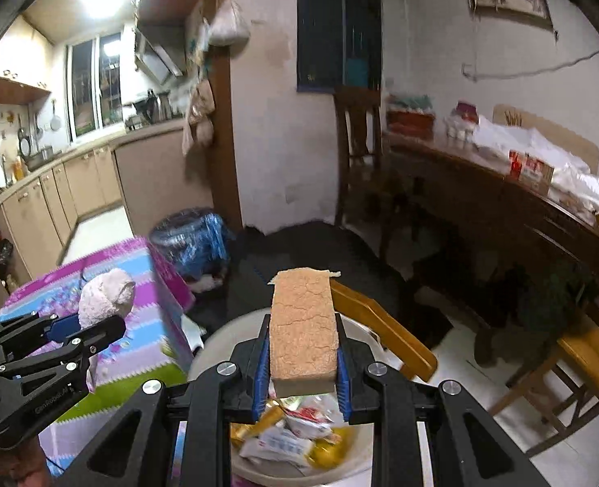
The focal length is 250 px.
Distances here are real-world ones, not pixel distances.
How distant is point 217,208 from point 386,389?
136.3cm

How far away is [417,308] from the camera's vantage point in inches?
40.01

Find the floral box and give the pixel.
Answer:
(155, 301)

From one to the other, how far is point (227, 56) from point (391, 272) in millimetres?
1238

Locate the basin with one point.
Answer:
[222, 333]

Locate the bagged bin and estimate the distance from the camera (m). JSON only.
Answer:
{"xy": [192, 235], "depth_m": 1.021}

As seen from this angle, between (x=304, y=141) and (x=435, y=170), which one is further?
(x=304, y=141)

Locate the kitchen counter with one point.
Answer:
(83, 151)

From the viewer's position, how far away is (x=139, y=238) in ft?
1.921

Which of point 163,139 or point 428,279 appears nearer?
point 428,279

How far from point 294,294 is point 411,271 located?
3.464 ft

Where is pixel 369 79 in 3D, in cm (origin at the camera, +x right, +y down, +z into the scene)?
(50.5, -121.8, 150.3)

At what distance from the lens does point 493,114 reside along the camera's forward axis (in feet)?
3.207

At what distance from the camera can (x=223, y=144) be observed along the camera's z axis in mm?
1064

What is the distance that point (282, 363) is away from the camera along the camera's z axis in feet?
0.289

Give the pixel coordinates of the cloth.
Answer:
(106, 296)

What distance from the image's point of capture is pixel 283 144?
1254mm

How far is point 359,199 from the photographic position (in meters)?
1.685

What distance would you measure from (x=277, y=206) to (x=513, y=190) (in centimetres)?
120.7

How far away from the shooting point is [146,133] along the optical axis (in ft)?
3.349

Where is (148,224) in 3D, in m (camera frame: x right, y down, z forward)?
(-0.866, -0.120, 1.255)

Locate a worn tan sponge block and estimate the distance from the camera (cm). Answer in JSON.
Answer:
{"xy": [305, 325], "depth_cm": 10.1}

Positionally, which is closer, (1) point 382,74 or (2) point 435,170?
(2) point 435,170
